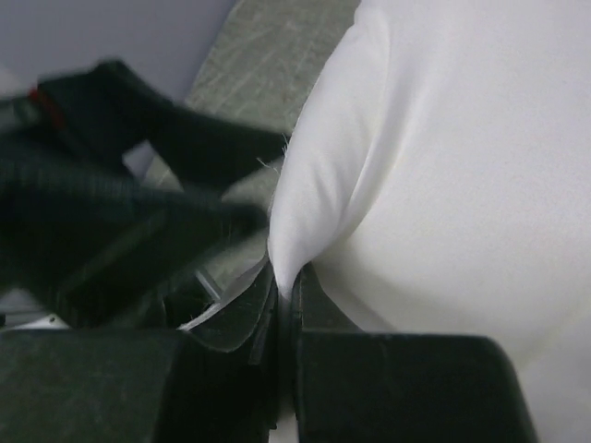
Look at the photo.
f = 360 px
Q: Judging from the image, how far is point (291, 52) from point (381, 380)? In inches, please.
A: 20.8 inches
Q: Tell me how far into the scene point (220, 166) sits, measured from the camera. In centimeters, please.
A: 22.0 centimeters
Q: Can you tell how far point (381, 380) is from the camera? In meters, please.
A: 0.031 meters
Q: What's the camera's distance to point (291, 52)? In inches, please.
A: 19.6 inches
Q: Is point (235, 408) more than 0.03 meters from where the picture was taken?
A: yep
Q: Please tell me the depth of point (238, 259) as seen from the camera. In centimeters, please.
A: 50.3 centimeters
